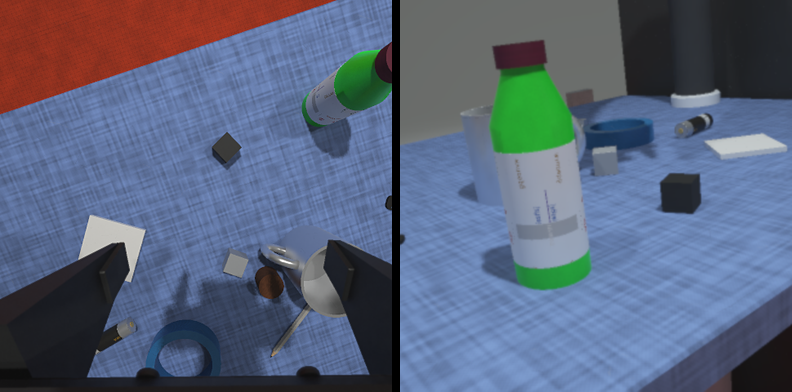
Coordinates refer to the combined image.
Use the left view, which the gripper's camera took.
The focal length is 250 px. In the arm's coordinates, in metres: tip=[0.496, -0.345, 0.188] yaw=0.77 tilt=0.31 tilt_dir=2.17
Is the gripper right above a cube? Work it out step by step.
Cube: pixel (226, 147)
Where the gripper would land: (216, 201)
Gap right in the image ≈ 0.014 m
Gap up in the image ≈ 0.069 m
Image right, in the arm's axes = (cos(yaw), sin(yaw)) = (cos(0.77), sin(0.77)) = (0.718, 0.696)
Image up, in the arm's axes = (-sin(yaw), cos(yaw)) = (-0.696, 0.718)
Move = gap right × image right + gap up × image up = 0.014 × (0.718, 0.696) + 0.069 × (-0.696, 0.718) = (-0.038, 0.059) m
New position = tip + move = (0.496, -0.345) + (-0.038, 0.059) = (0.458, -0.286) m
Length of the move = √((-0.038)² + 0.059²) = 0.070 m
Lined up (within 0.02 m)? 0.070 ≥ 0.02, so no
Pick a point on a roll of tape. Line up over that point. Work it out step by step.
Roll of tape: pixel (185, 331)
Where the gripper would land: (216, 201)
Gap right in the image ≈ -0.041 m
Gap up in the image ≈ -0.168 m
Image right, in the arm's axes = (cos(yaw), sin(yaw)) = (cos(0.77), sin(0.77)) = (0.718, 0.696)
Image up, in the arm's axes = (-sin(yaw), cos(yaw)) = (-0.696, 0.718)
Move = gap right × image right + gap up × image up = -0.041 × (0.718, 0.696) + (-0.168) × (-0.696, 0.718) = (0.087, -0.149) m
New position = tip + move = (0.496, -0.345) + (0.087, -0.149) = (0.583, -0.494) m
Length of the move = √(0.087² + (-0.149)²) = 0.173 m
Lined up before moving (within 0.02 m)? 0.173 ≥ 0.02, so no
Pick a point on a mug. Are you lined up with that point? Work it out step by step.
Mug: pixel (315, 277)
Where the gripper would land: (216, 201)
Gap right in the image ≈ 0.138 m
Gap up in the image ≈ -0.109 m
Image right, in the arm's axes = (cos(yaw), sin(yaw)) = (cos(0.77), sin(0.77)) = (0.718, 0.696)
Image up, in the arm's axes = (-sin(yaw), cos(yaw)) = (-0.696, 0.718)
Move = gap right × image right + gap up × image up = 0.138 × (0.718, 0.696) + (-0.109) × (-0.696, 0.718) = (0.175, 0.018) m
New position = tip + move = (0.496, -0.345) + (0.175, 0.018) = (0.671, -0.327) m
Length of the move = √(0.175² + 0.018²) = 0.176 m
Lined up (within 0.02 m)? 0.176 ≥ 0.02, so no
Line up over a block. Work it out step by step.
Block: pixel (234, 262)
Where the gripper would land: (216, 201)
Gap right in the image ≈ 0.022 m
Gap up in the image ≈ -0.076 m
Image right, in the arm's axes = (cos(yaw), sin(yaw)) = (cos(0.77), sin(0.77)) = (0.718, 0.696)
Image up, in the arm's axes = (-sin(yaw), cos(yaw)) = (-0.696, 0.718)
Move = gap right × image right + gap up × image up = 0.022 × (0.718, 0.696) + (-0.076) × (-0.696, 0.718) = (0.069, -0.039) m
New position = tip + move = (0.496, -0.345) + (0.069, -0.039) = (0.565, -0.384) m
Length of the move = √(0.069² + (-0.039)²) = 0.079 m
Lined up before moving (within 0.02 m)? 0.079 ≥ 0.02, so no
